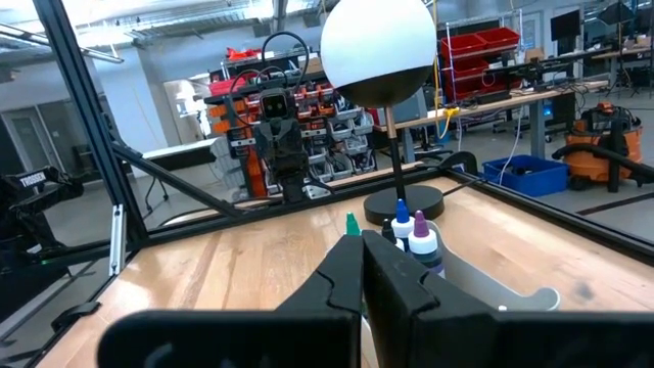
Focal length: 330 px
I want to know how far point (74, 289) is from point (34, 317).
Options: 1.4 feet | 2.2 feet | 0.9 feet
Answer: 0.9 feet
Figure out whether point (217, 26) or point (36, 295) is nearer the camera.
Options: point (217, 26) | point (36, 295)
Answer: point (36, 295)
Check which of point (74, 289) and point (125, 56) is farther from the camera.
Options: point (125, 56) | point (74, 289)
Answer: point (125, 56)
Distance from point (217, 26) to point (1, 50)?
Options: 40.0 feet | 13.6 feet | 23.3 feet | 7.9 feet
Answer: 7.9 feet
What is the distance between the camera and point (542, 26)?
Options: 40.0 feet | 14.1 feet | 23.8 feet | 67.5 feet
Answer: 14.1 feet
Let me know the depth of point (1, 50).
Options: 6.2 feet | 12.3 feet
Answer: 12.3 feet
How far off is point (34, 317) from whoever took this picture?
Options: 11.1 feet | 6.9 feet
Answer: 6.9 feet
